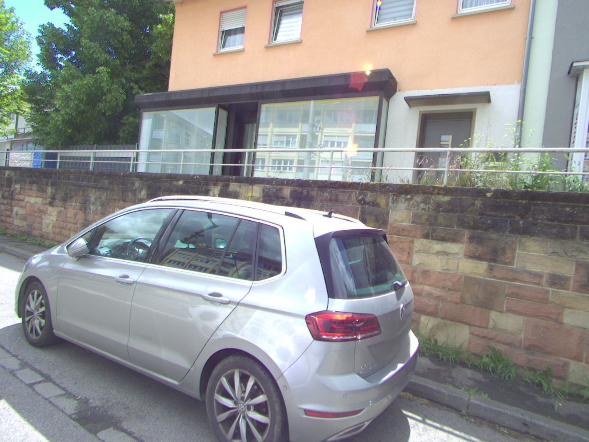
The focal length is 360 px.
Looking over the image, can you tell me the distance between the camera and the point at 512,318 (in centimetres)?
358

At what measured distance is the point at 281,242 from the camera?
234 centimetres

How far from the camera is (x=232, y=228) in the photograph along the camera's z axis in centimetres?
252

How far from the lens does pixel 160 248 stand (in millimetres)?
2981

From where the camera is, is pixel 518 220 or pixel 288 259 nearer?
pixel 288 259

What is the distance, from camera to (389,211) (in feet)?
14.3

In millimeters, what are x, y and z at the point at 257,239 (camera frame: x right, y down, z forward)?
(-244, 121, 2473)

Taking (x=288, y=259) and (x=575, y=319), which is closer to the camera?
(x=288, y=259)

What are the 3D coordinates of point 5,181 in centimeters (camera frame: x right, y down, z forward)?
(-822, -109, 1093)

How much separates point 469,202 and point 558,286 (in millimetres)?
1149

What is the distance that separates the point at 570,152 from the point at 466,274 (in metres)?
1.56

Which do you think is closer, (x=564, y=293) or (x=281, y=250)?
(x=281, y=250)

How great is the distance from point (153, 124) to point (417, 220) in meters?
10.4

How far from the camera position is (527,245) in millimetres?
3535

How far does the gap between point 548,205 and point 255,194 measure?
3.77 meters

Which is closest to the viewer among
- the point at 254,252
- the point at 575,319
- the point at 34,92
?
the point at 254,252

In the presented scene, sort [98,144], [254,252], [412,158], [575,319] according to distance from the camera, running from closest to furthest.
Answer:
[254,252]
[575,319]
[412,158]
[98,144]

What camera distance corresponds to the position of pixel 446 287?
13.0 feet

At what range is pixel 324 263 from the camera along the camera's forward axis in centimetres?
220

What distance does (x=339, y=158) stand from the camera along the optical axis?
939cm

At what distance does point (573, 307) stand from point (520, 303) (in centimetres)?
44

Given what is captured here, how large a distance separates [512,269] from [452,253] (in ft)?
1.98

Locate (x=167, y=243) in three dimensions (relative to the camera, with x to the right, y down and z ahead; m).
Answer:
(-0.98, 0.17, 2.88)
